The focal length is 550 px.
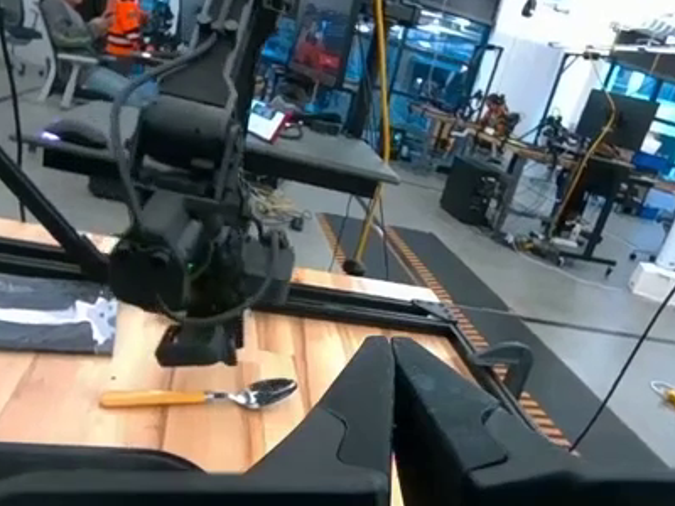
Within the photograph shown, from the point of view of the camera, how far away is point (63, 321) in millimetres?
606

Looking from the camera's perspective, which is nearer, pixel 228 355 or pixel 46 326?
pixel 228 355

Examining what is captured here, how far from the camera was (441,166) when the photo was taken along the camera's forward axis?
559.2cm

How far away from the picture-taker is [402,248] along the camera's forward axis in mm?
3931

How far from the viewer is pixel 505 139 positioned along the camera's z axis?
4970mm

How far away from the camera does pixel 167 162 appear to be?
0.43m

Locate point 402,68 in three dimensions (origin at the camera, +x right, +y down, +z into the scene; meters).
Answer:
(0.631, -1.792, 5.333)

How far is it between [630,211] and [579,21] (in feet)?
6.57

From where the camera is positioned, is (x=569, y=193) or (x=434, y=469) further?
(x=569, y=193)

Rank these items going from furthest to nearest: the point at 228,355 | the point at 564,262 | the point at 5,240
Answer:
the point at 564,262, the point at 5,240, the point at 228,355

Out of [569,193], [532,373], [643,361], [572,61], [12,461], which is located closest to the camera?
[12,461]

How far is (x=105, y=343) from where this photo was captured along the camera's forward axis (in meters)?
0.59

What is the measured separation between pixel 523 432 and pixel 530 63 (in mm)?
5785

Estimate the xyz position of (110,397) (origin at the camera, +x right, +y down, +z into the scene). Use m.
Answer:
(-0.213, 0.136, 0.510)

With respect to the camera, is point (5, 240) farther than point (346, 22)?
No

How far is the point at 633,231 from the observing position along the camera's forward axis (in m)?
5.50

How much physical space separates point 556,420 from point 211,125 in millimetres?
2242

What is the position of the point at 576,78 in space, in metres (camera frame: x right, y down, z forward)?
(2.264, -1.653, 5.171)

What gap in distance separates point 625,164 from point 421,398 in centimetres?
460.3

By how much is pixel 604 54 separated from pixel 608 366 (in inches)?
133.50

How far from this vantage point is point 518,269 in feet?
13.80

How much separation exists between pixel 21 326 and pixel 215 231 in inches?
10.87

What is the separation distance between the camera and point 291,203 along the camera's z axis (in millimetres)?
3954
